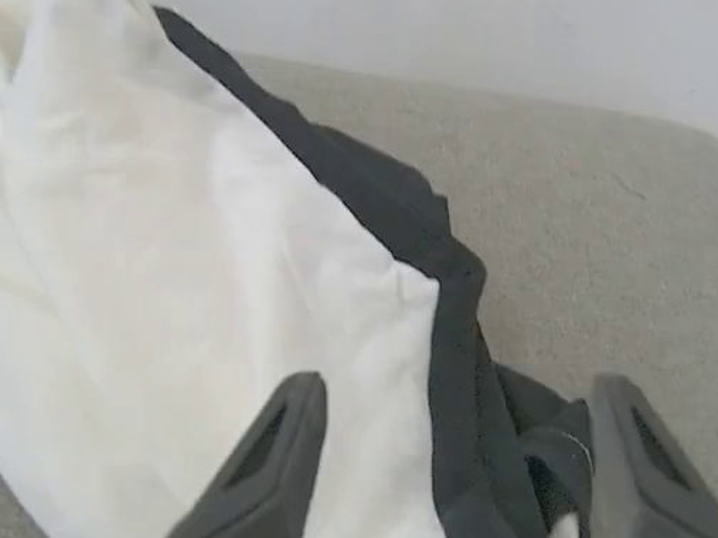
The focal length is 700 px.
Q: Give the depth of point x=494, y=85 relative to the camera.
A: 54.5cm
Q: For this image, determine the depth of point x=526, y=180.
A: 36.3cm
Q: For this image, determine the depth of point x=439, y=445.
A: 18.6cm
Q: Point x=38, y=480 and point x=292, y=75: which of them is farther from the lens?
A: Point x=292, y=75
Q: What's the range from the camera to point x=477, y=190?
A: 34.9cm
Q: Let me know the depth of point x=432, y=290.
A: 20.8cm
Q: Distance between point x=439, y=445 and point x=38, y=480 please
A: 11.3cm
